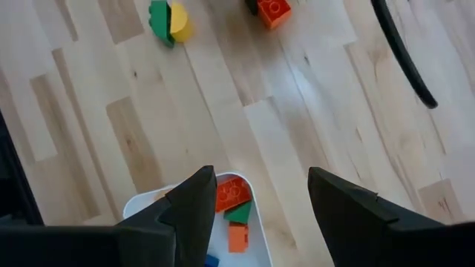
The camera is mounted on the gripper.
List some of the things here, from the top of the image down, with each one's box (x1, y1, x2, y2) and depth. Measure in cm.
- green triangular block: [148, 1, 174, 47], 29.8 cm
- yellow toy block: [170, 2, 193, 42], 30.0 cm
- white plastic container: [123, 172, 272, 267], 32.5 cm
- orange toy block: [215, 176, 252, 213], 29.7 cm
- green triangular block: [224, 201, 252, 224], 29.7 cm
- orange toy block: [229, 222, 249, 253], 29.4 cm

